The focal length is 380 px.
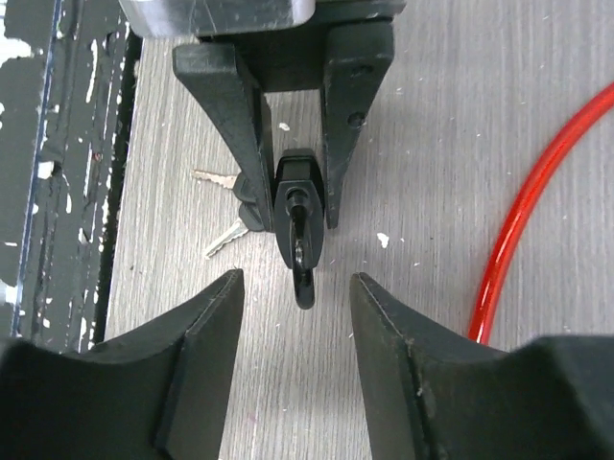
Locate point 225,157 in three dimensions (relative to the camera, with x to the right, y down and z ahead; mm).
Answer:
(-55, -55, 272)

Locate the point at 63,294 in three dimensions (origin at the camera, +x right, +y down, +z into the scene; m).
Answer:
(-0.174, 0.044, 0.272)

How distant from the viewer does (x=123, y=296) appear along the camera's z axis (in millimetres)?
269

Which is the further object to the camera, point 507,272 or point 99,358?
point 507,272

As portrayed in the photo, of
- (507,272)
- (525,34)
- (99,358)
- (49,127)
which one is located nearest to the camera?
(99,358)

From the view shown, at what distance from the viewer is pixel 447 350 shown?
0.072 metres

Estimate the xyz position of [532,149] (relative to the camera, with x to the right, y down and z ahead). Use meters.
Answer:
(0.157, -0.057, 0.253)

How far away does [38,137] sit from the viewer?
0.283 m

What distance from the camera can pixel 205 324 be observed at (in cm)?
9.1

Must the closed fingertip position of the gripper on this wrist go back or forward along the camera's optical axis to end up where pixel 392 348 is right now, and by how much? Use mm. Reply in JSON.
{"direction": "back", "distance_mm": 69}

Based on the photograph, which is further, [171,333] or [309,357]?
[309,357]

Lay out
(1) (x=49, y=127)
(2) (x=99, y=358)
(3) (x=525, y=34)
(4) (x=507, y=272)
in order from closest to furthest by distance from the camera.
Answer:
(2) (x=99, y=358)
(4) (x=507, y=272)
(3) (x=525, y=34)
(1) (x=49, y=127)

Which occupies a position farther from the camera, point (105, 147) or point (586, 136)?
point (105, 147)

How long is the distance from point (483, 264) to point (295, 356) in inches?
5.51

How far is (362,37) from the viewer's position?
12.6cm

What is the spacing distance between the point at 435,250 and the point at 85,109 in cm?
27.7

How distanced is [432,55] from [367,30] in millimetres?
167

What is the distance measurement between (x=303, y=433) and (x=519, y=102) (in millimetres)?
269

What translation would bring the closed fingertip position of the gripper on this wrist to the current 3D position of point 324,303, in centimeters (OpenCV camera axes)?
(1.8, 2.9, 10.6)

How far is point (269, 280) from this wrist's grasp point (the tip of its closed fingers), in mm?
114

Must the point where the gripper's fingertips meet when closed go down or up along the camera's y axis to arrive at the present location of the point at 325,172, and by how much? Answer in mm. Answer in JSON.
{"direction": "up", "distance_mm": 49}

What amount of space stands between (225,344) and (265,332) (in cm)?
14.7

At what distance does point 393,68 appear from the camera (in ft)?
0.875

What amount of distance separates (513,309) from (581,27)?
0.656ft

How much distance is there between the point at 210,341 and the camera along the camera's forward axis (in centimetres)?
9.5

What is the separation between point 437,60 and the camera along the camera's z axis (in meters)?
0.265

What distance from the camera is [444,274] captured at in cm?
25.0
